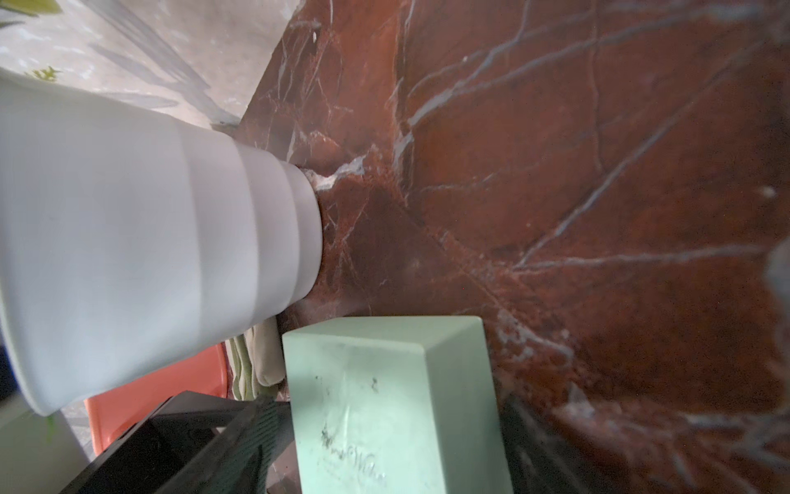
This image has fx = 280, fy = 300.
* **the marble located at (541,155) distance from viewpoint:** 3 inches
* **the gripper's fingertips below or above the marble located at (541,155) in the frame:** below
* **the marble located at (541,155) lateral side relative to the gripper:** right
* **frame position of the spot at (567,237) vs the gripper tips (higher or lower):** higher
